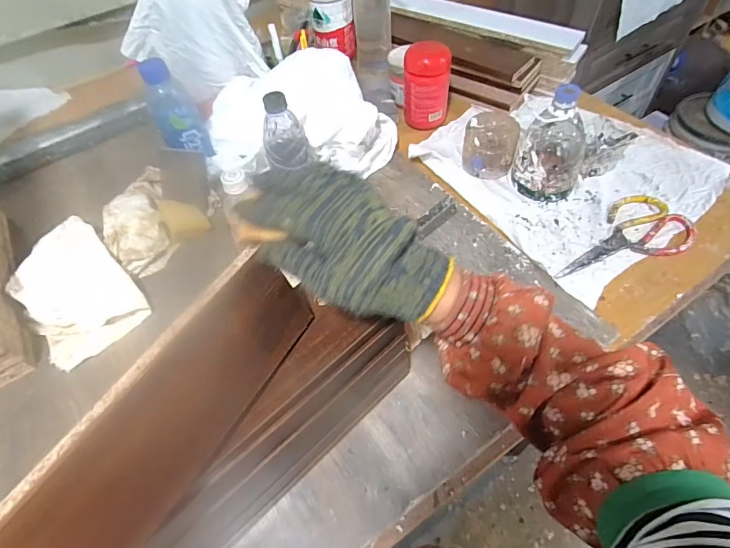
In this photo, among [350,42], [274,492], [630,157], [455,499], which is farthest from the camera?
[455,499]

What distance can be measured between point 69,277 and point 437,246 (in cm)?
55.7

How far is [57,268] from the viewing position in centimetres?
62.7

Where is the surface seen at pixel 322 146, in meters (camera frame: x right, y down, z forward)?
(-0.072, -0.220, 0.729)

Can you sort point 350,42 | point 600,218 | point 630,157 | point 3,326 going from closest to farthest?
point 3,326 → point 600,218 → point 630,157 → point 350,42

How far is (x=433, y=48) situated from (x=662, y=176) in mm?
483

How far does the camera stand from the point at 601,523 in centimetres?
26.0

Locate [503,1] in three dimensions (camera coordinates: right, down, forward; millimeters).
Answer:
(499, -978, 1515)

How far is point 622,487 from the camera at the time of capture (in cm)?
24.9

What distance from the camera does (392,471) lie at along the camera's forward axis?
474mm

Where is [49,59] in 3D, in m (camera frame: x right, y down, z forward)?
(-0.760, -0.516, 1.017)

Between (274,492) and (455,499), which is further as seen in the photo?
(455,499)

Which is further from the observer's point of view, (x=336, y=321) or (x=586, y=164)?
(x=586, y=164)

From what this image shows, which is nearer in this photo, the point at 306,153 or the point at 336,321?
the point at 336,321

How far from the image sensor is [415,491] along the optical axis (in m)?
0.460

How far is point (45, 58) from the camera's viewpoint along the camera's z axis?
101.2 cm

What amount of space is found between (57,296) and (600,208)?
2.819ft

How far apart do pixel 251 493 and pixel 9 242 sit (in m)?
0.622

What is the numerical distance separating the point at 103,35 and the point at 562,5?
1.391 m

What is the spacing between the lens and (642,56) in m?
1.810

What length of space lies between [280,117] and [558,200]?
0.481 m

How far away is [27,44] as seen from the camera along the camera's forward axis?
38.27 inches

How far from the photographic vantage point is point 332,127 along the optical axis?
0.737 meters
